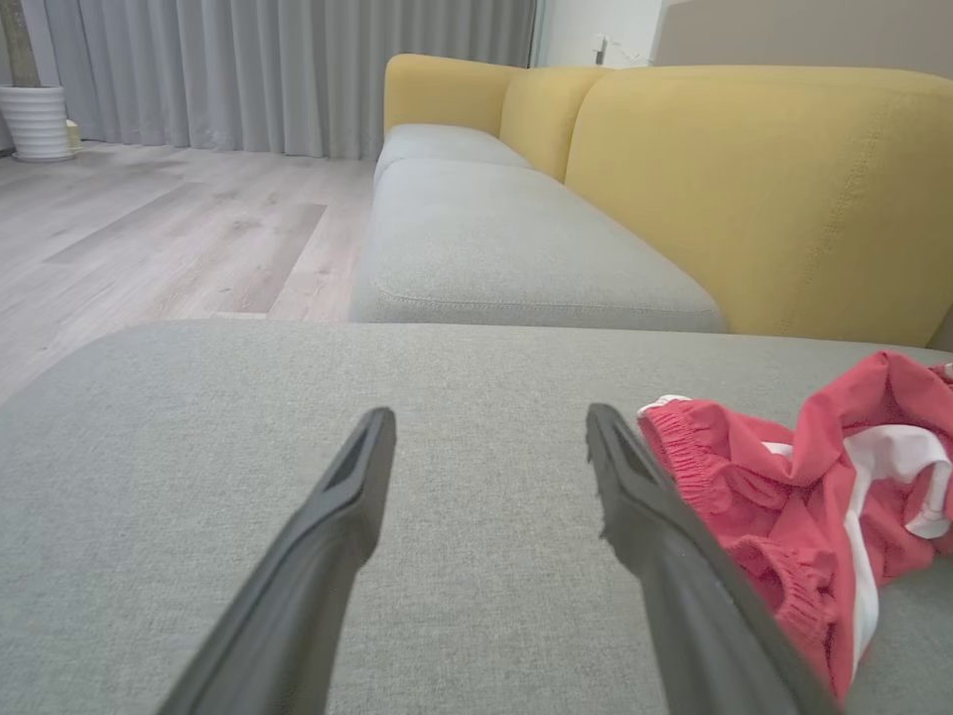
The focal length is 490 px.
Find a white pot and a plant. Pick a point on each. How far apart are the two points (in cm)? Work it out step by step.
White pot: pixel (31, 105), depth ~ 238.7 cm
Plant: pixel (22, 41), depth ~ 232.8 cm
Gap in the image plane ~ 31.9 cm
Depth gap = 238.7 - 232.8 = 5.9 cm
Distance = sqrt(gap in the image plane**2 + depth gap**2) = sqrt(31.9**2 + 5.9**2) = 32.4 cm
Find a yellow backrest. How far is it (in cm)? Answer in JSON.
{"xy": [811, 180], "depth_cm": 64.1}
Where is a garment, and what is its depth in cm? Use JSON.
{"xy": [833, 502], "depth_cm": 24.4}
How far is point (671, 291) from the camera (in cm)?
73.5
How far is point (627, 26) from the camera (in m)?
1.85
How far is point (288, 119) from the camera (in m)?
3.28
